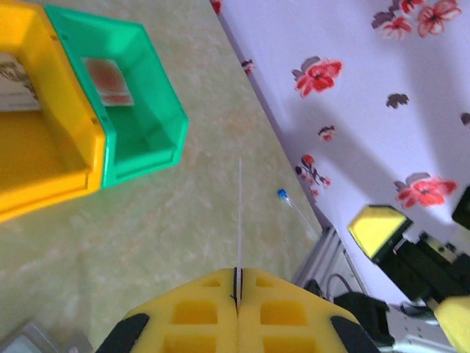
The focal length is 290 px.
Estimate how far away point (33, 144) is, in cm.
29.3
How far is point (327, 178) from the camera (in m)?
0.751
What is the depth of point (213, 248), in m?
0.438
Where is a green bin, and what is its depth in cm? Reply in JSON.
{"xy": [145, 132], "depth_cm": 40.2}
